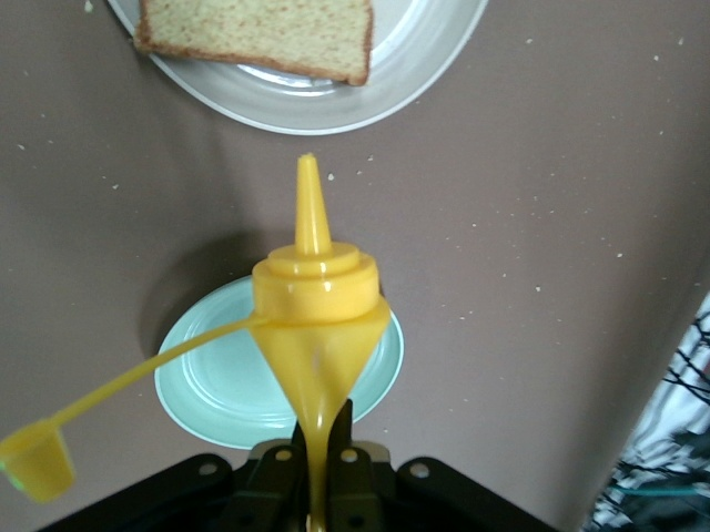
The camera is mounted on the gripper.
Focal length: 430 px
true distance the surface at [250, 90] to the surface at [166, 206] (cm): 9.5
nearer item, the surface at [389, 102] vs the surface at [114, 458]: surface at [389, 102]
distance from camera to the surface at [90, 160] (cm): 25.1
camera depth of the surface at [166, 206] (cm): 27.7
